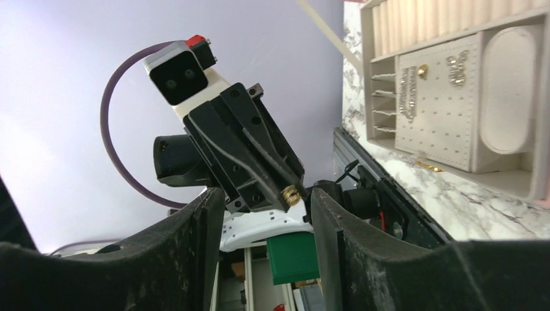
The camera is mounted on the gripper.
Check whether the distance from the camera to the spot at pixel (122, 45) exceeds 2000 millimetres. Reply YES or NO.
NO
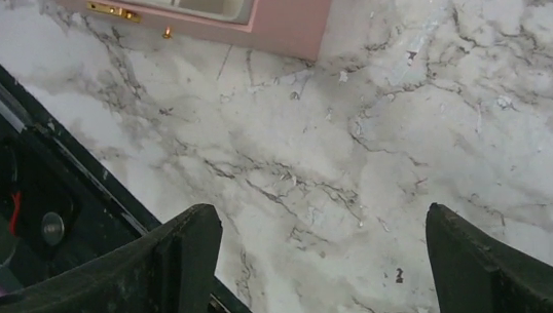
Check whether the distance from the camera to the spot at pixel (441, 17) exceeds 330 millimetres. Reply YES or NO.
NO
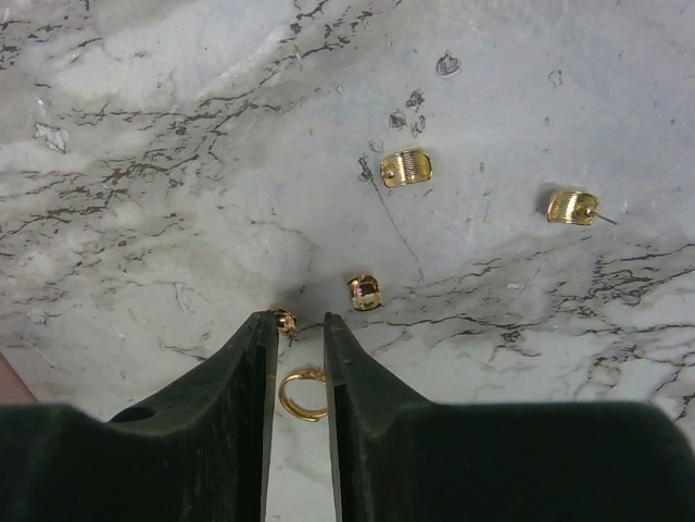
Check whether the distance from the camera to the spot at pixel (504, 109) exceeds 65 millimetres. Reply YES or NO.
YES
